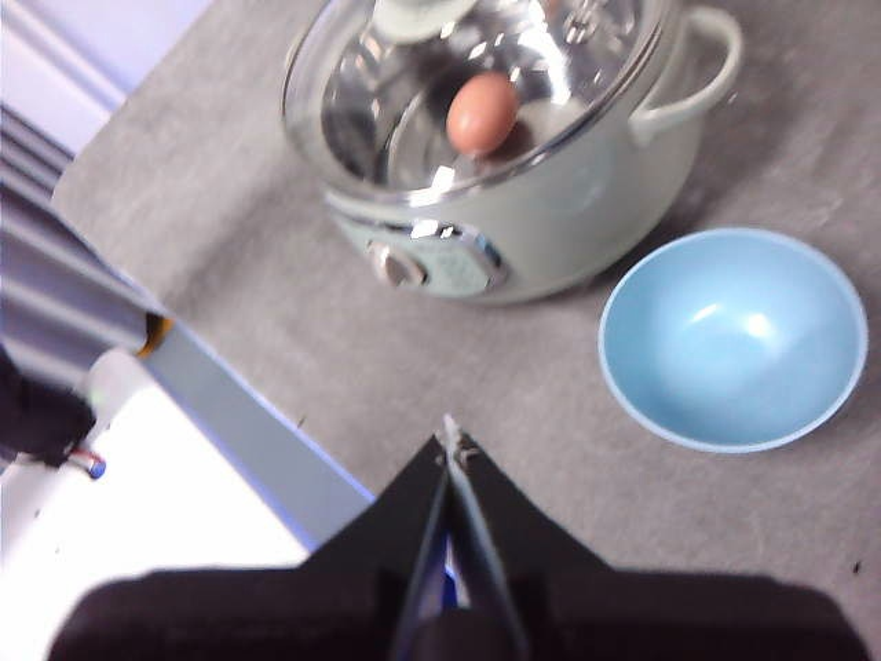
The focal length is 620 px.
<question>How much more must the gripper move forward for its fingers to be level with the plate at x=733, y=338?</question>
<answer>The forward distance from the fingertips along the approach axis to the plate at x=733, y=338 is 0.208 m.</answer>
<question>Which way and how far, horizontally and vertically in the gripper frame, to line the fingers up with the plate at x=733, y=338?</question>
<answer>To line the gripper up with the plate at x=733, y=338 in its own frame, it should move 0.159 m right and 0.059 m down.</answer>
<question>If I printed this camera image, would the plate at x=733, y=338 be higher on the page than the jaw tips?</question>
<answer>Yes.</answer>
